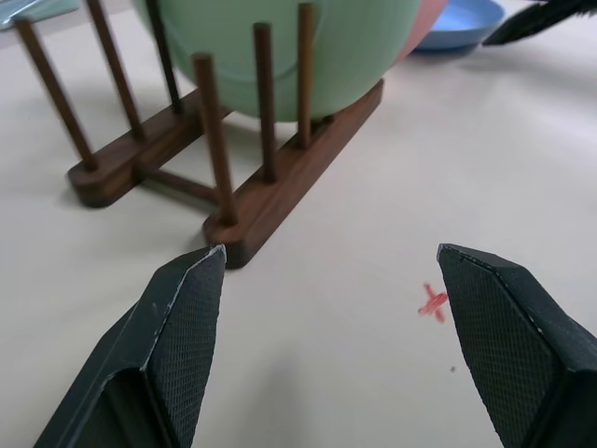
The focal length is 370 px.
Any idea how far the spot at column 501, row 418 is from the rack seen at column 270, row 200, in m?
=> 0.138 m
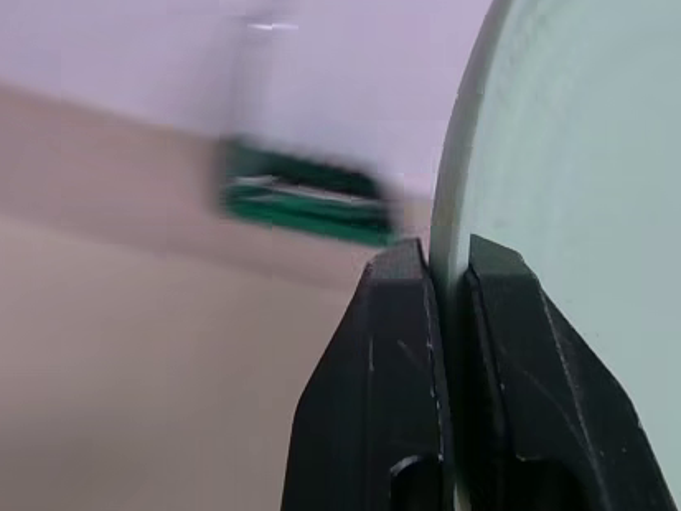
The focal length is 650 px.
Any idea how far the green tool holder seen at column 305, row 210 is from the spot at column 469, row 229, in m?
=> 0.447 m
